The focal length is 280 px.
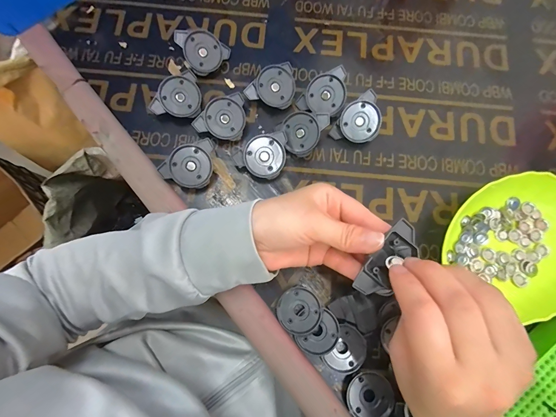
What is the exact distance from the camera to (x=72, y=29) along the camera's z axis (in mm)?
343

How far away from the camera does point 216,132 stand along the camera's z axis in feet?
0.990

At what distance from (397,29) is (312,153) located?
0.200 meters

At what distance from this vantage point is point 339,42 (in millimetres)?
347

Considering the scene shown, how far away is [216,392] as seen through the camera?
11.91 inches

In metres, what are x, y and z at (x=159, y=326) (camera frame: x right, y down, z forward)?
(-0.136, 0.136, 0.326)

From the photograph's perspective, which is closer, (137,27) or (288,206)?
(288,206)

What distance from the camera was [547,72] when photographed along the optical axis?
34.2cm

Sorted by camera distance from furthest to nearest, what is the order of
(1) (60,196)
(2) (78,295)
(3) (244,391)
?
(1) (60,196), (3) (244,391), (2) (78,295)

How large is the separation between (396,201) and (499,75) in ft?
0.687

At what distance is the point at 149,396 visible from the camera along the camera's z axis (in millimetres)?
241

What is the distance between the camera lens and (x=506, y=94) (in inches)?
13.25

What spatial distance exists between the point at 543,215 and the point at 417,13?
11.03 inches

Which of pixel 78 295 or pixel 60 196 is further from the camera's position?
pixel 60 196

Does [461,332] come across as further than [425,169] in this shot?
No

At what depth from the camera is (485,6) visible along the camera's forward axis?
0.362 metres

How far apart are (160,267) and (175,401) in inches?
4.27

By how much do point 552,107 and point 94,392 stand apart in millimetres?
525

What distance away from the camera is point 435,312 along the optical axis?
14.7 centimetres

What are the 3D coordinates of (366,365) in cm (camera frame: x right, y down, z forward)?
(8.3, 14.7, 26.6)

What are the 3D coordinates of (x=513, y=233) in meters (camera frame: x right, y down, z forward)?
(0.244, 0.026, 0.294)

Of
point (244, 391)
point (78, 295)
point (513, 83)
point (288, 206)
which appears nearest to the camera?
point (288, 206)

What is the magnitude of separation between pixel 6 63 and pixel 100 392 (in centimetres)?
63.7
